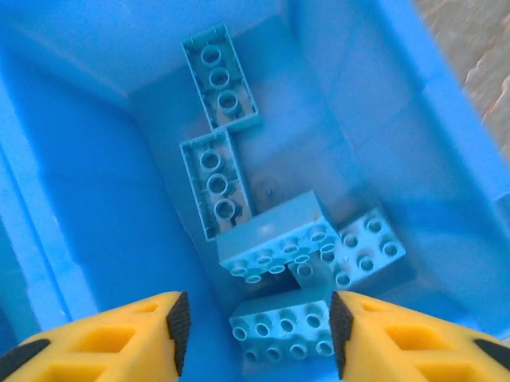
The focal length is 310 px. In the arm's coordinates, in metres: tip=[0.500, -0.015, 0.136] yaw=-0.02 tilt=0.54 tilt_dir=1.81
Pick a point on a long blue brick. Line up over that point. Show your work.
Long blue brick: at (224, 206)
Spot straight below the gripper: (280, 260)
Gap right in the image ~ -0.037 m
Gap up in the image ~ 0.030 m
Image right, in the arm's axes = (cos(yaw), sin(yaw)) = (cos(-0.02), sin(-0.02)) = (1.000, -0.020)
Image up, in the arm's axes = (-sin(yaw), cos(yaw)) = (0.020, 1.000)
Move = gap right * image right + gap up * image up = -0.037 * (1.000, -0.020) + 0.030 * (0.020, 1.000) = (-0.036, 0.031) m
Goal = tip + move = (0.500, -0.015) + (-0.036, 0.031) = (0.464, 0.016) m
Distance to move = sqrt((-0.036)**2 + 0.031**2) = 0.048 m
Lined up already (within 0.02 m)? 0.048 >= 0.02, so no
